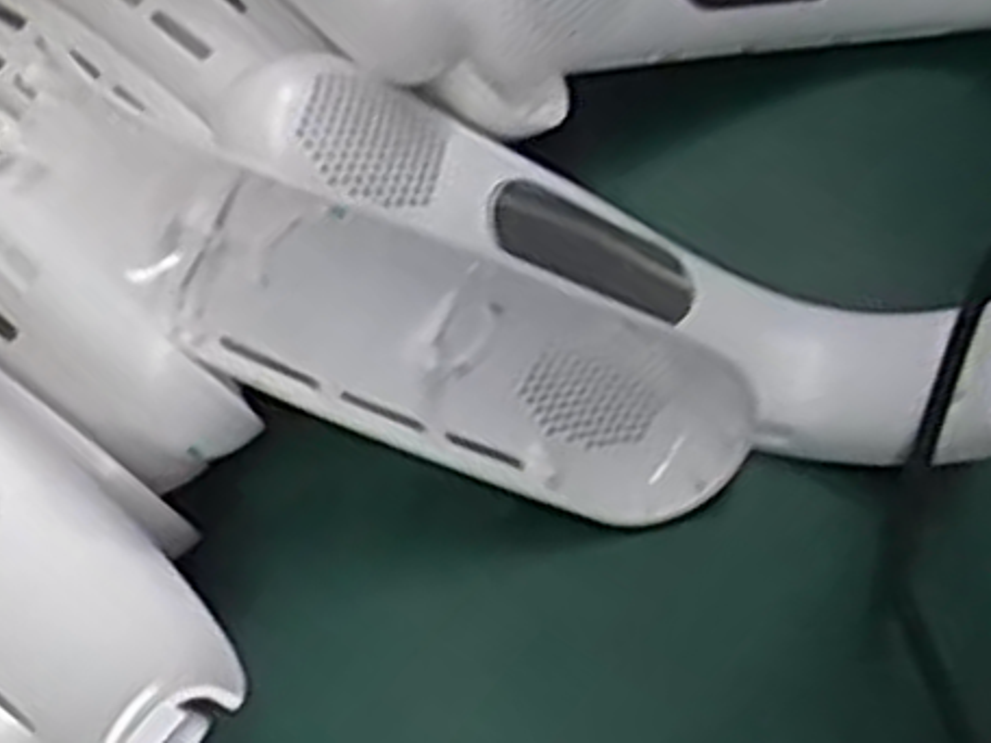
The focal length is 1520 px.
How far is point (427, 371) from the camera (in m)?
0.35
